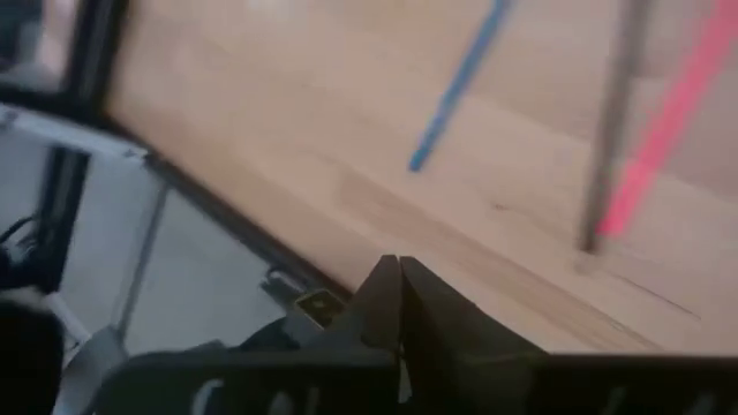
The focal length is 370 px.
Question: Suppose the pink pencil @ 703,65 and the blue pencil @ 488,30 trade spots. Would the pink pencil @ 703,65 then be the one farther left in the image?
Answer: Yes.

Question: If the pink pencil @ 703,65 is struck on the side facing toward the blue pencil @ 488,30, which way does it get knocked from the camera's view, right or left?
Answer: Right.

